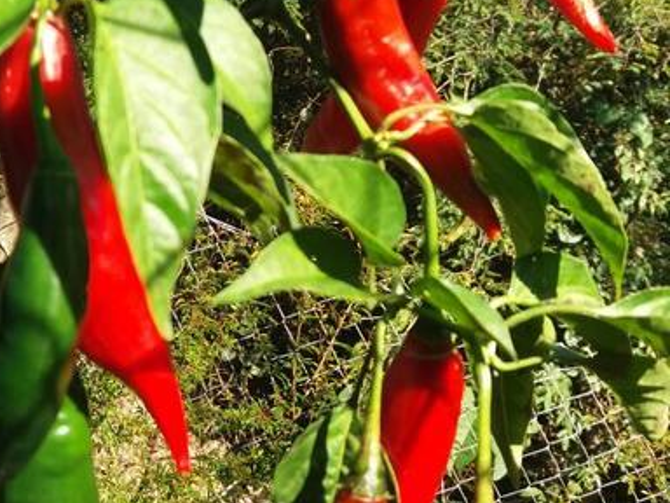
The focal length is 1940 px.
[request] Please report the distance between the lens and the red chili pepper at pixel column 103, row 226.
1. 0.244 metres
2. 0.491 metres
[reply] 2. 0.491 metres
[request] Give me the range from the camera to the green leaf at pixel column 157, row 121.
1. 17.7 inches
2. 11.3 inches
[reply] 1. 17.7 inches
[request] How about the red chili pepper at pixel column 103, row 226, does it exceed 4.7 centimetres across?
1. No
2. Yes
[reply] 1. No
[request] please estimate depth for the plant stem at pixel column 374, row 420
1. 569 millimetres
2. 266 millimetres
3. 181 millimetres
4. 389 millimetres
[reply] 1. 569 millimetres
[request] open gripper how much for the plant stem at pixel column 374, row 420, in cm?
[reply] 0.5 centimetres.
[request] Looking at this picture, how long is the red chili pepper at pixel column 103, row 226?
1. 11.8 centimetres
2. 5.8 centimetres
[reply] 1. 11.8 centimetres
